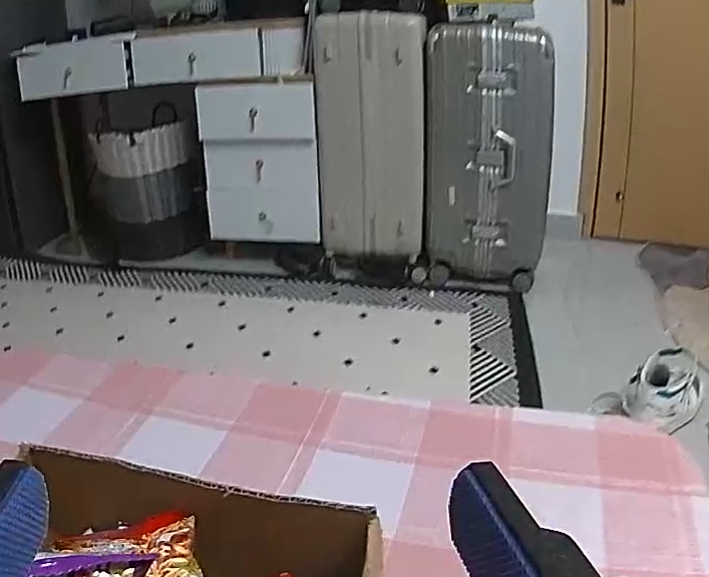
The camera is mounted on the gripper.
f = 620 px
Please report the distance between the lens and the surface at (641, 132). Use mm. 2163 mm
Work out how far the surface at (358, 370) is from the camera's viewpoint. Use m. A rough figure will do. 1.60 m
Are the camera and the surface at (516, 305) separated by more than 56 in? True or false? true
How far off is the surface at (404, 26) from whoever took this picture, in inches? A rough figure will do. 66 in
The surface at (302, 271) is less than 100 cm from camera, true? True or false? false
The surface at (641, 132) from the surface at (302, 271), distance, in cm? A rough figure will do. 142 cm
